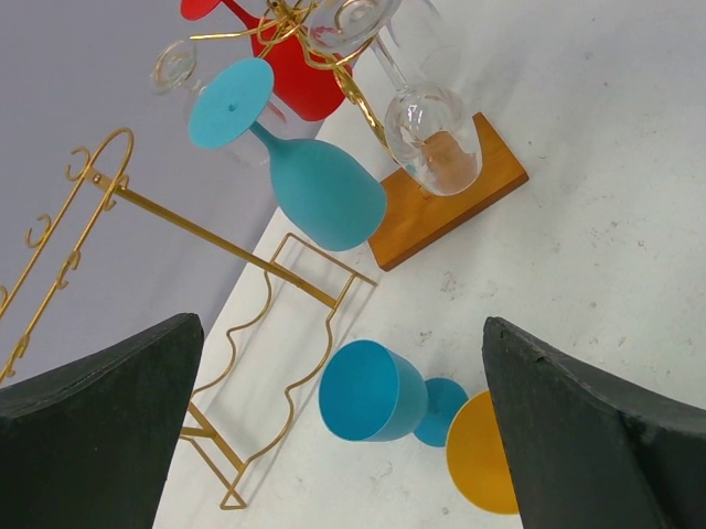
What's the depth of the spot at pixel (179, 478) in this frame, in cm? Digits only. 69.0
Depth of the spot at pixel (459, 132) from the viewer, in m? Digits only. 0.380
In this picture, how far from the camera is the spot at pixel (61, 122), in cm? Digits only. 54.7
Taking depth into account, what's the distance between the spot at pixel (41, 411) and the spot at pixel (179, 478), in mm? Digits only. 709
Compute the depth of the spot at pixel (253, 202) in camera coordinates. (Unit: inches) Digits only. 30.6
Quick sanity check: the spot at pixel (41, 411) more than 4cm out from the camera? yes
